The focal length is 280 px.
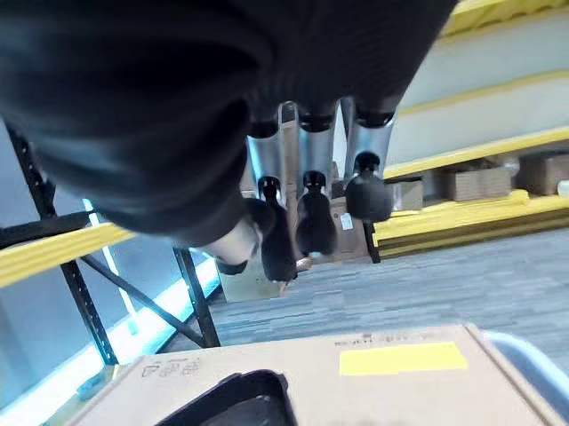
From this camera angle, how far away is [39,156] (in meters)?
0.057

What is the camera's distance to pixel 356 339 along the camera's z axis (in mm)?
285

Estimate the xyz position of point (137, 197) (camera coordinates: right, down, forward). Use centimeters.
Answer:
(-2.9, -0.6, 6.0)

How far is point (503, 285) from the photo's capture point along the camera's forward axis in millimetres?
1088

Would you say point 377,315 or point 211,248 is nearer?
point 211,248

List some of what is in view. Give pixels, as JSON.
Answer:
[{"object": "yellow label", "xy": [402, 358]}]

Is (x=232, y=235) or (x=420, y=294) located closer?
(x=232, y=235)

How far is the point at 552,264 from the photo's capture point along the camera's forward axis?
1149 mm

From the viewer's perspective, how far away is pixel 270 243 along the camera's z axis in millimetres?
125

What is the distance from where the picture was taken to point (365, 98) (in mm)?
88

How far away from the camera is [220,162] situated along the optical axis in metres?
0.064

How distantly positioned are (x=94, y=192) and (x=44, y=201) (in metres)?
1.029

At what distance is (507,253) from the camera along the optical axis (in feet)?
4.288

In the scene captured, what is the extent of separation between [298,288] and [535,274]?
961 mm

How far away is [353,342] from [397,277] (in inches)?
45.02

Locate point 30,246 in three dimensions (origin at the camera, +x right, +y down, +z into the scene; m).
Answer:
(-0.425, 0.035, 0.493)

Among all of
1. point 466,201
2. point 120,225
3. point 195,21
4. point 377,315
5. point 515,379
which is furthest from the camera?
point 466,201

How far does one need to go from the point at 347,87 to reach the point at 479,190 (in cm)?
162.2
